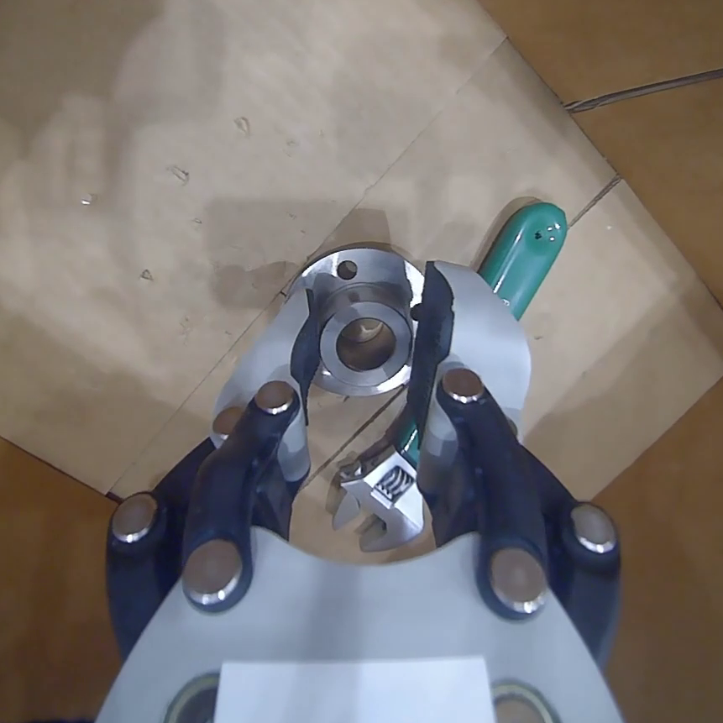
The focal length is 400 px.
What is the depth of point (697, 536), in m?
0.146
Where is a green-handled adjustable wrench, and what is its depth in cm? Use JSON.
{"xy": [379, 488], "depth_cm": 16.2}
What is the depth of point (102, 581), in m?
0.132
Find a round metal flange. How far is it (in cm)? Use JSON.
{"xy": [365, 290], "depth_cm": 13.4}
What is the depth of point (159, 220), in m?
0.130
